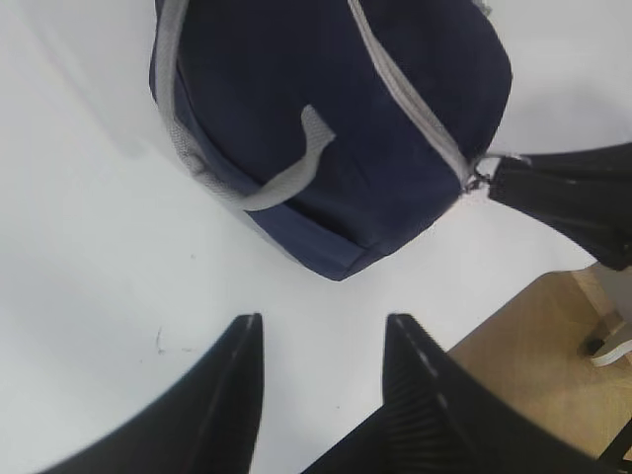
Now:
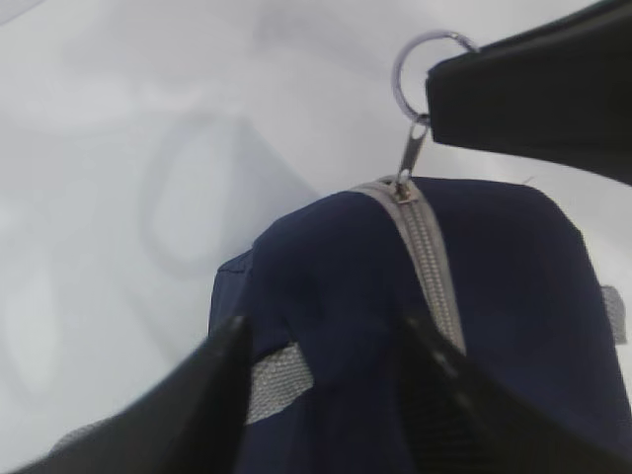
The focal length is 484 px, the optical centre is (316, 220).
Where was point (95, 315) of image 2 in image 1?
[32, 142]
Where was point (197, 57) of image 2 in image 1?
out of view
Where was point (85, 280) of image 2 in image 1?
[28, 113]
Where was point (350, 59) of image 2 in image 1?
out of view
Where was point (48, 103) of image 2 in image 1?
out of view
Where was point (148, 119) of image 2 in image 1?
out of view
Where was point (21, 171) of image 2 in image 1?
out of view
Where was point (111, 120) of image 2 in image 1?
out of view
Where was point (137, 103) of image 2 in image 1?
out of view
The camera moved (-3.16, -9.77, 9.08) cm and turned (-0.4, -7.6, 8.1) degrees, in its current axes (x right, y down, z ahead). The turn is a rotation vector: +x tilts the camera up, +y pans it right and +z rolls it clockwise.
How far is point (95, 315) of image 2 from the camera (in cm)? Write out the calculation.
Same point in image 1: (32, 142)
Lens distortion: small
Without the rotation = (32, 142) rotated by (0.4, 7.6, -8.1) degrees = (105, 178)
Shift in y = 178 - 315 = -137 px
Pixels from centre = 178 - 220 = -42 px
Depth = (focal length * move down - pixels from centre * move ahead) / shift = (484 * (-9.77) - (-42) * 9.08) / (-137) = (-4728.68 - (-381.36)) / (-137) = -4347.32 / (-137) = 31.7 cm
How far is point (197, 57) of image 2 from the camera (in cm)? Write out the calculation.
Same point in image 1: out of view, so can't triangulate
Estimated depth ~ 36.8 cm
